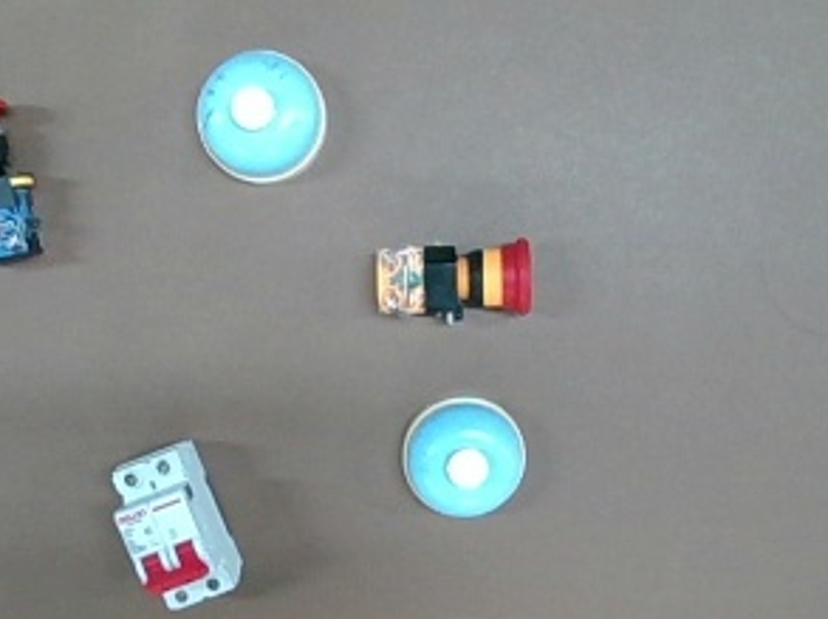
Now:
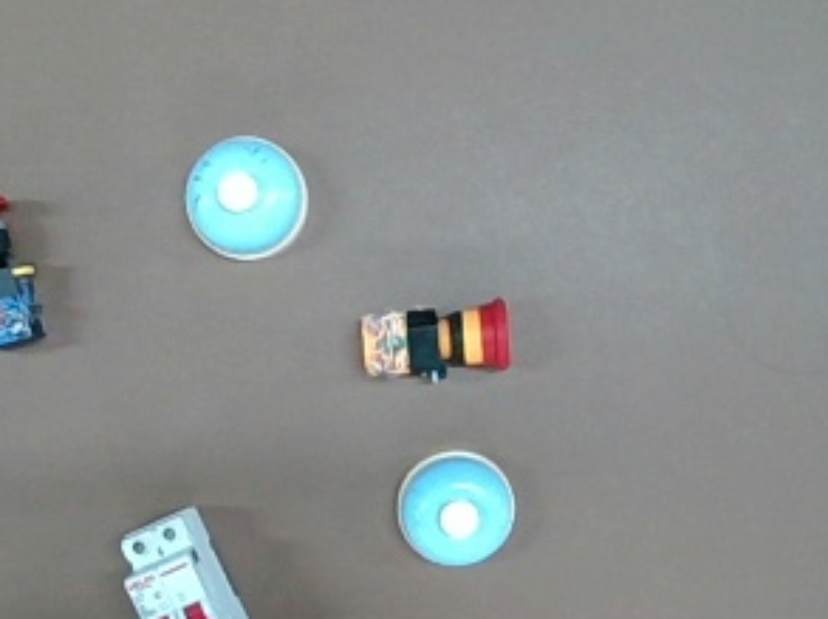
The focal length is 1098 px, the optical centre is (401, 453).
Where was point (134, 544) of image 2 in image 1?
[126, 476]
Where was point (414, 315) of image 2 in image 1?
[432, 251]
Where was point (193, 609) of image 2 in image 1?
[185, 547]
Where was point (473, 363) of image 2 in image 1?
[491, 305]
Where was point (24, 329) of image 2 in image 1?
[19, 243]
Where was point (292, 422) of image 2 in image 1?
[297, 357]
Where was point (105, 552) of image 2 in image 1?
[96, 483]
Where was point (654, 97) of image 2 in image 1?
[700, 32]
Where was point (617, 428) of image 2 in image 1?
[637, 382]
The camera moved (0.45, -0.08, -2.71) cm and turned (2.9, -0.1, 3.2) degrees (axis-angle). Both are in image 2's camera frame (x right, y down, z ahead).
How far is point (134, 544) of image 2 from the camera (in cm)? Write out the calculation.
Match in image 1: (126, 476)
Lens distortion: small
With the camera's turn undone = (126, 476) rotated by (-2.9, 0.1, -3.2) degrees = (131, 547)
Shift in x = 131 - 134 = -3 px, too small to triangulate
Depth by eye ~ 56.9 cm
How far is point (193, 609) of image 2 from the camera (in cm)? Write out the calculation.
Match in image 1: (185, 547)
Lens distortion: small
With the camera's turn undone = (185, 547) rotated by (-2.9, 0.1, -3.2) degrees = (193, 615)
Shift in y = 615 - 609 = 6 px, too small to triangulate
Depth by eye ~ 54.8 cm
